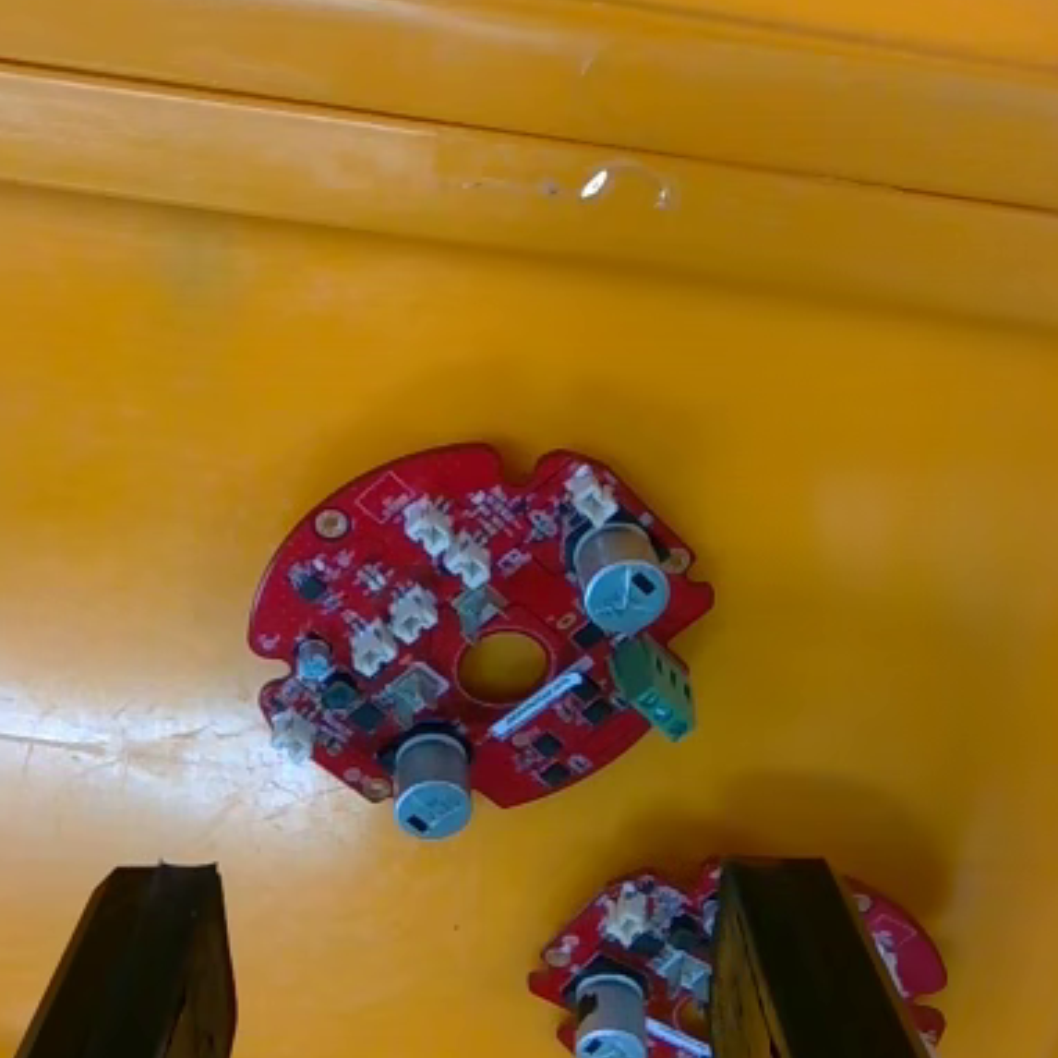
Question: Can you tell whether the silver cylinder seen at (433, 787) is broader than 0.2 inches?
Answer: Yes.

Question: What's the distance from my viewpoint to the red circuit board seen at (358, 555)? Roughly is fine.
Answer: 8 inches.

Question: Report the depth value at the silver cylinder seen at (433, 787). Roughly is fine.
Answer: 9 inches.

